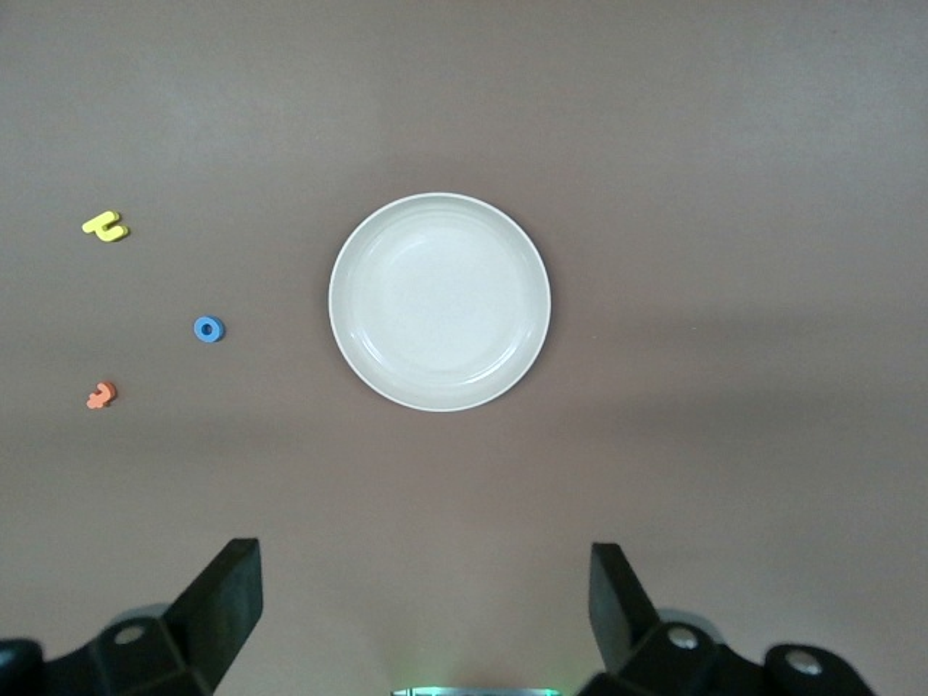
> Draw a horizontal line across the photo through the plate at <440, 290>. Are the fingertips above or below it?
In the photo, the fingertips are below the plate at <440, 290>.
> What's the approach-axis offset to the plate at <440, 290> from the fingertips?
36.4 cm from the fingertips.
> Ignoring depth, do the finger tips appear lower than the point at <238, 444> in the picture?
Yes.
